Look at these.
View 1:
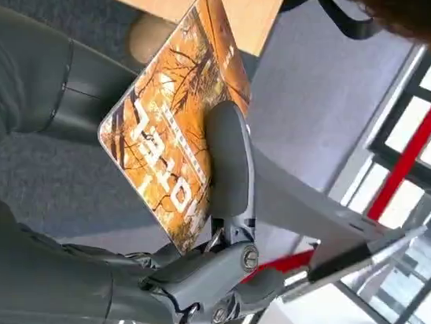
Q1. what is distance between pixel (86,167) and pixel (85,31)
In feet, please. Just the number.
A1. 1.9

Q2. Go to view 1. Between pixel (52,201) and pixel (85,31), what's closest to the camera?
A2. pixel (85,31)

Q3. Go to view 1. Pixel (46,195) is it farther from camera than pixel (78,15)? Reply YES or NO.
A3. YES

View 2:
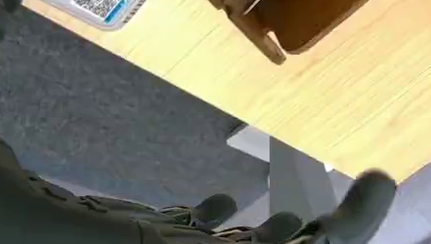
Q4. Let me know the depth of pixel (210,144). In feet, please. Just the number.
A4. 5.8

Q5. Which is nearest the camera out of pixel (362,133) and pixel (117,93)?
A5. pixel (362,133)

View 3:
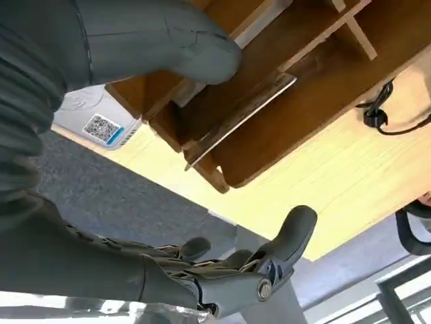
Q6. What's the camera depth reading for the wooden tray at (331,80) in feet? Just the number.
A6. 0.5

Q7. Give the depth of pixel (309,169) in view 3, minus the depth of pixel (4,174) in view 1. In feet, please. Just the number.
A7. -3.0

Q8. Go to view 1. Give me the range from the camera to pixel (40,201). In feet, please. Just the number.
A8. 4.8

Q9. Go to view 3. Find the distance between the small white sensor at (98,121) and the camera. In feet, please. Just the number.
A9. 0.8

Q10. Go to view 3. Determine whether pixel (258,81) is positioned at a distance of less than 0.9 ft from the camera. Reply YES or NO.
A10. YES

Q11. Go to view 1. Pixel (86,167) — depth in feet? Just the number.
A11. 5.0

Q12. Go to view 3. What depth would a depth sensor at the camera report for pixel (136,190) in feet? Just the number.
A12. 4.9

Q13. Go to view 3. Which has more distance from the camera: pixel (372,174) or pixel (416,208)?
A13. pixel (416,208)

